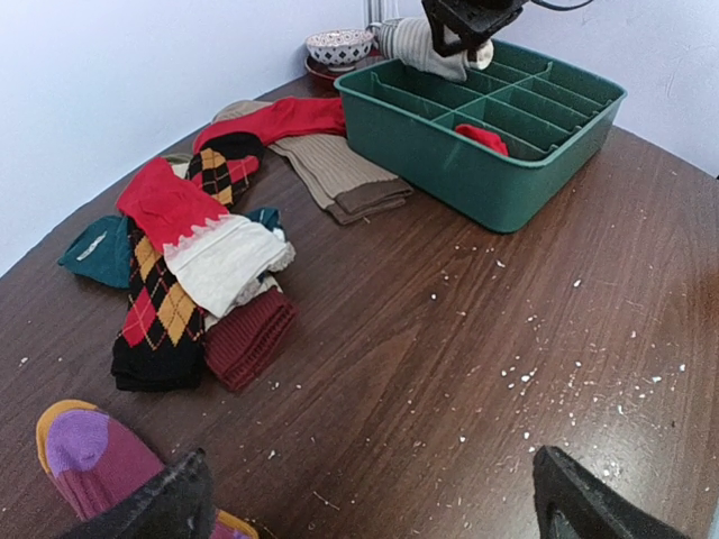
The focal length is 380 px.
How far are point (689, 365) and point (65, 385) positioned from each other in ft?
1.671

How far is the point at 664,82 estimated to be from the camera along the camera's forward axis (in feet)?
1.364

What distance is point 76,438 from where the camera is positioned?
0.192 meters

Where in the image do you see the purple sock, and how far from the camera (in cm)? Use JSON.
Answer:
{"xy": [96, 460], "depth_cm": 19.0}

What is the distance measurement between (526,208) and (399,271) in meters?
0.122

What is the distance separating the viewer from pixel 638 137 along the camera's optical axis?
442 mm

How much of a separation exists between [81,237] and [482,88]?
0.495 metres

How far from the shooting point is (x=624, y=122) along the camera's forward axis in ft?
1.648

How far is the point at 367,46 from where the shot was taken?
540 mm

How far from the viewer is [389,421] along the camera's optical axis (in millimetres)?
222

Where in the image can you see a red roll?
[483,137]

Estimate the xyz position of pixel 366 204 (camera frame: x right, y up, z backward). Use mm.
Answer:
(-3, 68, -340)

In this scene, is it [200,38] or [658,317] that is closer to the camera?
[658,317]

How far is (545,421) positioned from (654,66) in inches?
22.72

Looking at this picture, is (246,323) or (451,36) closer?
(246,323)

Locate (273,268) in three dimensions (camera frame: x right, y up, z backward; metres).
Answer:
(-0.071, 0.008, -0.272)

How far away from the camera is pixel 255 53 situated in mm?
509

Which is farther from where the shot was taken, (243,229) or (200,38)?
(200,38)

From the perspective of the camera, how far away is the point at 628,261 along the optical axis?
294 millimetres
